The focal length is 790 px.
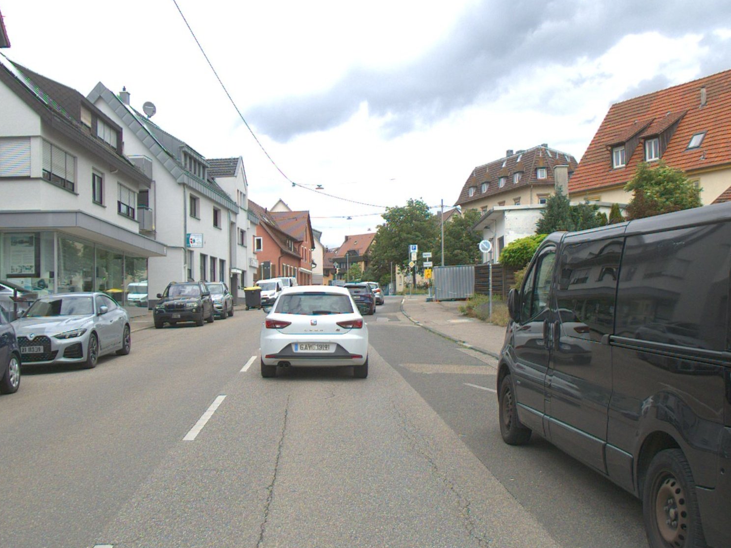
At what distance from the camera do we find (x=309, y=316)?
1194 centimetres

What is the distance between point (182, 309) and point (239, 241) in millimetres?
31841

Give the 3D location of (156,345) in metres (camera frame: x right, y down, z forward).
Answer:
(-5.55, 1.81, 20.79)

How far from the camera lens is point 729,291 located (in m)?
3.85

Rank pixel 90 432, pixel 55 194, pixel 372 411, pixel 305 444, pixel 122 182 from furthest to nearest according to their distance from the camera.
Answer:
pixel 122 182 → pixel 55 194 → pixel 372 411 → pixel 90 432 → pixel 305 444

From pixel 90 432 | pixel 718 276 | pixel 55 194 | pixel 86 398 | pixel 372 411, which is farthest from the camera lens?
pixel 55 194

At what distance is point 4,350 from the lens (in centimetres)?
1146

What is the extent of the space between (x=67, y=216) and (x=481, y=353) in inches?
630

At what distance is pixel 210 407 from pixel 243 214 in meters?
52.8

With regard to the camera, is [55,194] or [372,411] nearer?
[372,411]

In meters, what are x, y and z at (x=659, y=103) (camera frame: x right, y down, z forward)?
(18.73, -10.41, 51.32)

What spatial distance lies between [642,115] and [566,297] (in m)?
49.2

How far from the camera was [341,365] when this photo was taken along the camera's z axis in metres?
11.9

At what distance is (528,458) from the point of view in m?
7.06

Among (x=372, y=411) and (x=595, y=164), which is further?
(x=595, y=164)

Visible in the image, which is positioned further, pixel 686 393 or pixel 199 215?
pixel 199 215

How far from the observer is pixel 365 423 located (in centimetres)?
864

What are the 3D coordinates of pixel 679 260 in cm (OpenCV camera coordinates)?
(177, -7, 454)

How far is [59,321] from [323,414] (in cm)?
829

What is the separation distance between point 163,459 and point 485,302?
81.7 ft

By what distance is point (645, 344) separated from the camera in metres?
4.76

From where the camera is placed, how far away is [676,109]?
49.3 meters

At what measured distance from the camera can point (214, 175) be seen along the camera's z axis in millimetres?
59910
